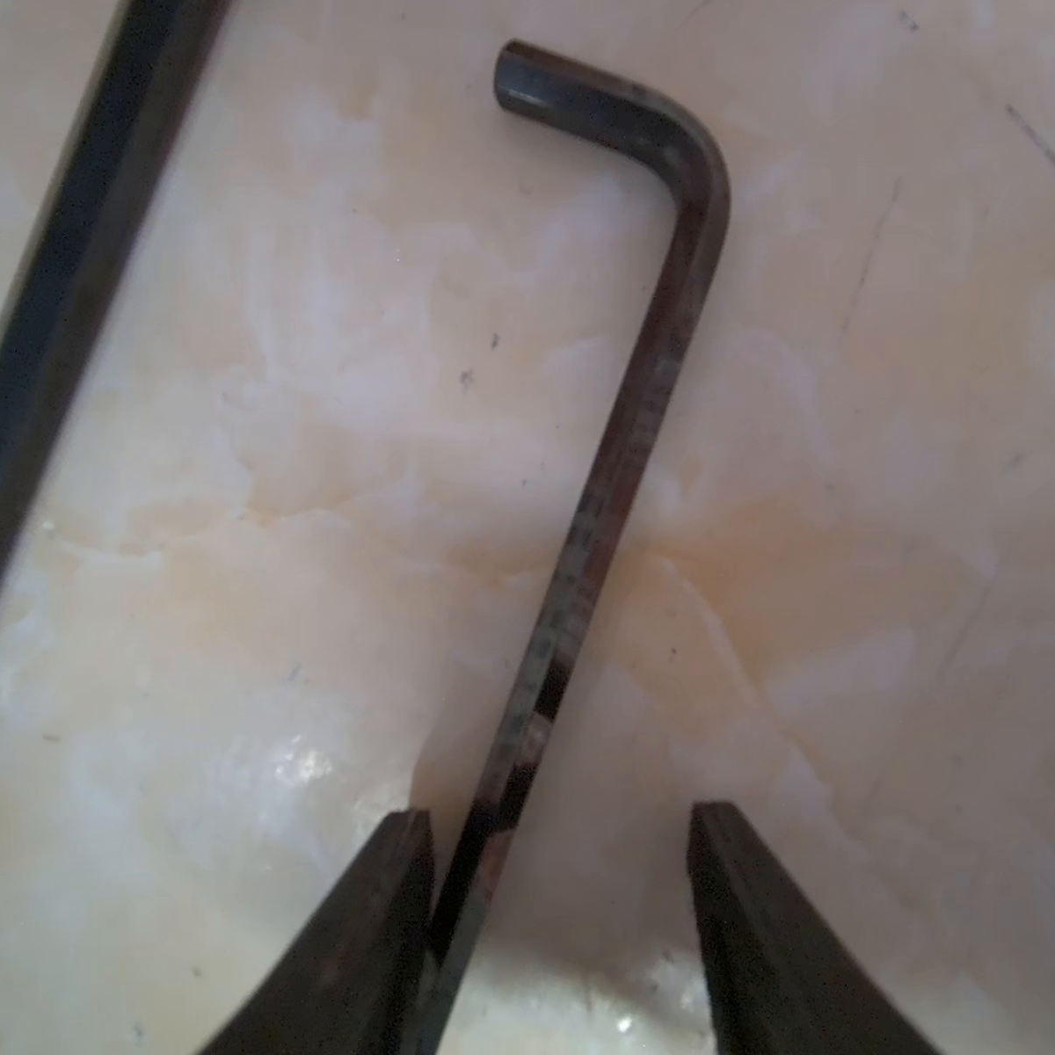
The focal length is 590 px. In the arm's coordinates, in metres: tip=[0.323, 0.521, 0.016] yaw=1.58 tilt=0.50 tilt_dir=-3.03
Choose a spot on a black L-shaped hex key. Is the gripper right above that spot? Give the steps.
Black L-shaped hex key: at (550, 90)
Going straight down, the gripper lands at: (552, 858)
Error right in the image ≈ 0.000 m
Error up in the image ≈ 0.111 m
Image right, in the arm's axes = (cos(yaw), sin(yaw)) = (cos(1.58), sin(1.58)) = (-0.009, 1.000)
Image up, in the arm's axes = (-sin(yaw), cos(yaw)) = (-1.000, -0.009)
Move = error right · image right + error up · image up = 0.000 · (-0.009, 1.000) + 0.111 · (-1.000, -0.009) = (-0.111, -0.001) m
Target = tip + move = (0.323, 0.521) + (-0.111, -0.001) = (0.212, 0.520) m
Distance to move = √((-0.111)² + (-0.001)²) = 0.111 m
Lined up (within 0.02 m)? 0.111 ≥ 0.02, so no
